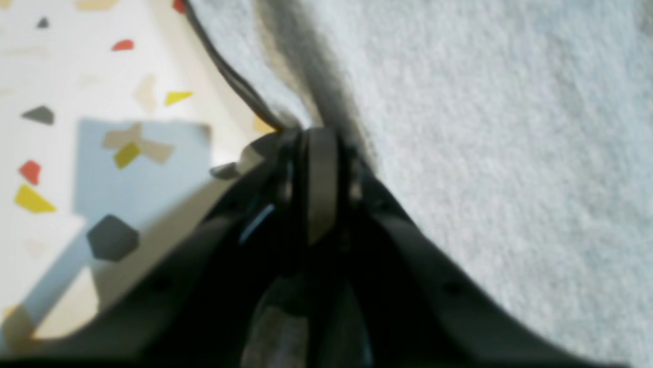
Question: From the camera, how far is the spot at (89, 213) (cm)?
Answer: The depth is 10.1 centimetres.

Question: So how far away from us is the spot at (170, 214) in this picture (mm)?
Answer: About 106 millimetres from the camera.

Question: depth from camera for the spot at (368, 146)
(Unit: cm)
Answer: Maybe 11.3 centimetres.

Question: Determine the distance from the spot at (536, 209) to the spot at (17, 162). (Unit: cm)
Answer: Roughly 16.9 centimetres in a straight line.

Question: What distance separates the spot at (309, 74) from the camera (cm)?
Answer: Roughly 11.7 centimetres from the viewpoint.

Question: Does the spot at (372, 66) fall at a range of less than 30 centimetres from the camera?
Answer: Yep.

